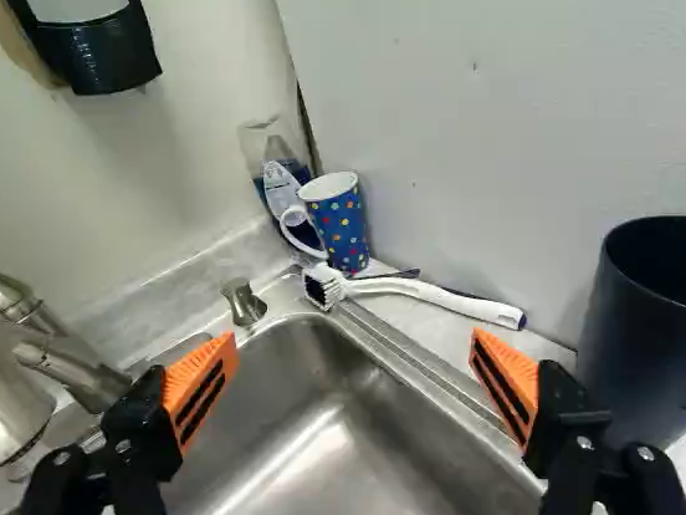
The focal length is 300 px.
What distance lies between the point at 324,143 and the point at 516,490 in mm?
466

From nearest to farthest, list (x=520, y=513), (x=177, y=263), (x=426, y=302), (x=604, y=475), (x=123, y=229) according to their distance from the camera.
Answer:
(x=604, y=475)
(x=520, y=513)
(x=426, y=302)
(x=123, y=229)
(x=177, y=263)

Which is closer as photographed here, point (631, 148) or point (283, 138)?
point (631, 148)

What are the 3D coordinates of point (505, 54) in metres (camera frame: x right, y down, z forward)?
(0.120, -0.150, 0.219)

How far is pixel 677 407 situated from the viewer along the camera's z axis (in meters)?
0.156

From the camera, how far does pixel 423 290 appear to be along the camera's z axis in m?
0.380

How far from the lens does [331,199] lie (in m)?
0.392

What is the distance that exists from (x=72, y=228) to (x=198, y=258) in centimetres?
15.2

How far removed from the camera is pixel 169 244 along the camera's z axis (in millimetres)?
461

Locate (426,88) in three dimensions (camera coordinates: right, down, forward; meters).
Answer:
(0.079, -0.158, 0.283)

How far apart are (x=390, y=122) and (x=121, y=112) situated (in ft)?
1.095

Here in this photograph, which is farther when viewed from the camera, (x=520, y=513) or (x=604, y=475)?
(x=520, y=513)

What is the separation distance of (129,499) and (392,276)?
0.362 metres

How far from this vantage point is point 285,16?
0.391 metres

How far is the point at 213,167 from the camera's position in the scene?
463 mm

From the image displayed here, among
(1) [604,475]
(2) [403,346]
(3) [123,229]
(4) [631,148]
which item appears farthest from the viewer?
(3) [123,229]

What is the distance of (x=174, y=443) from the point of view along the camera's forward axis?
11.7 cm

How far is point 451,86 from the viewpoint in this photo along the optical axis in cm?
26.2

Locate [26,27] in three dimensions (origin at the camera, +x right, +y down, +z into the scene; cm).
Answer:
(-27.6, -20.0, 25.9)

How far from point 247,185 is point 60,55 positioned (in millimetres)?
260

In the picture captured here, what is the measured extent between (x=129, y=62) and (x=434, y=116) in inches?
11.98

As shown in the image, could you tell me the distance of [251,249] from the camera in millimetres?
517
